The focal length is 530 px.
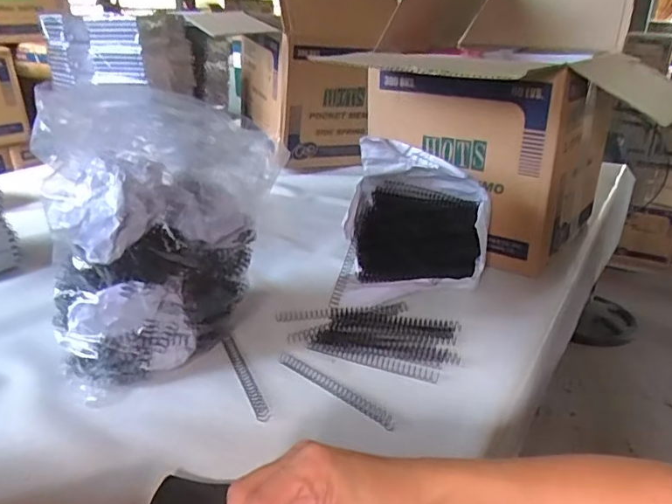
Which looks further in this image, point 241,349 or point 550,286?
point 550,286

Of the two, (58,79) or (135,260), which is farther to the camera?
(58,79)

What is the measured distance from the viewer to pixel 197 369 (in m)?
0.571

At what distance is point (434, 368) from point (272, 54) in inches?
30.69

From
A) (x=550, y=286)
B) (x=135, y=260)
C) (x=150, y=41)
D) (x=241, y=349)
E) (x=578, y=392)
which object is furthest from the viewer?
(x=578, y=392)

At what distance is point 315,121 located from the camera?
1134mm

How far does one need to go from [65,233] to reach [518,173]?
21.24 inches

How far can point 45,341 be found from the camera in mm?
619

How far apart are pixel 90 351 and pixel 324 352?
239mm

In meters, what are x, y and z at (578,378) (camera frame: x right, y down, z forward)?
(0.767, 0.400, 1.612)

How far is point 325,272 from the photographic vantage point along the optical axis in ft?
2.566

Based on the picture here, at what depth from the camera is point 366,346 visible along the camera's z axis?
0.595 meters

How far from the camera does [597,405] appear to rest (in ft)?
5.178

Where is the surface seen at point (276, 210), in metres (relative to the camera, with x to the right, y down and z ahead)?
(-0.109, -0.077, 0.993)

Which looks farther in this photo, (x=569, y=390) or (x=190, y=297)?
(x=569, y=390)

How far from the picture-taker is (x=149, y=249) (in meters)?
0.514

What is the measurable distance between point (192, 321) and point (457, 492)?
13.31 inches

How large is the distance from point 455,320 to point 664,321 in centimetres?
173.9

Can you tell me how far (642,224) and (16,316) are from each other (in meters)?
2.125

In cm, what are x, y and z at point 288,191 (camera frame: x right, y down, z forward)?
(-9.5, -12.4, 109.4)

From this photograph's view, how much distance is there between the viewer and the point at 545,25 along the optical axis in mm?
889

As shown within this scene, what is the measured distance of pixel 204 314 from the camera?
56.3cm

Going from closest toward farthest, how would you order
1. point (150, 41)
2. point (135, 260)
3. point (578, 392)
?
point (135, 260) → point (150, 41) → point (578, 392)
